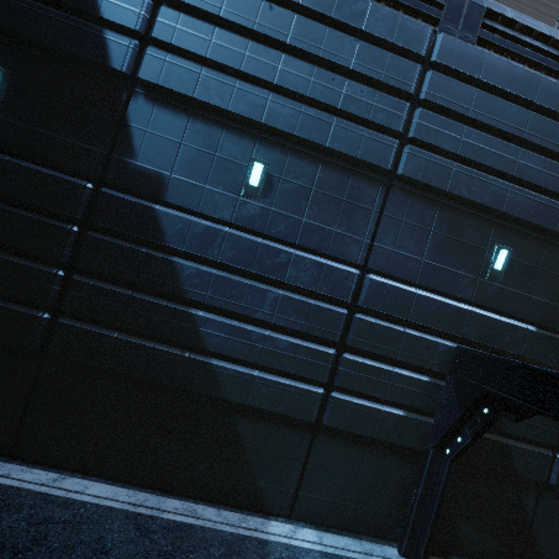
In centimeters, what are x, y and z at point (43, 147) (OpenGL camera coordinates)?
(-480, 271, -896)

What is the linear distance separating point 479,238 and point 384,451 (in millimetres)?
5607

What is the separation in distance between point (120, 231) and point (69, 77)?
3.41 metres

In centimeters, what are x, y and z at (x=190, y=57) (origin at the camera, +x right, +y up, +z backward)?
(-184, 476, -901)

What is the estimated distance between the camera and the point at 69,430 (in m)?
8.75

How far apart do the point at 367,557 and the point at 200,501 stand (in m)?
3.82

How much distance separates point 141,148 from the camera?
355 inches

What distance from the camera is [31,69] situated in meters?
9.02

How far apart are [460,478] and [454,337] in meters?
3.47

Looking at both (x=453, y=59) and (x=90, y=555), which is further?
(x=453, y=59)

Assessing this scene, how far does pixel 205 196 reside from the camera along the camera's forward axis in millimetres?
9025

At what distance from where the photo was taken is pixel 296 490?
356 inches

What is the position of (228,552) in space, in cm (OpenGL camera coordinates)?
(-91, -508, -729)

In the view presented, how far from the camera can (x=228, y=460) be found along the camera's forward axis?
883 cm

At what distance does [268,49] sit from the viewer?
8.98 metres

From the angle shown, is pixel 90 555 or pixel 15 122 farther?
pixel 15 122

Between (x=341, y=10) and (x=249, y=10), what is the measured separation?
6.68ft

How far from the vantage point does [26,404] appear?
8.82 meters

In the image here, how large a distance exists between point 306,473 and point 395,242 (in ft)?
18.8

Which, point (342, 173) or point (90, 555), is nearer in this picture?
point (90, 555)

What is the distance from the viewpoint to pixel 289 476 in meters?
8.85
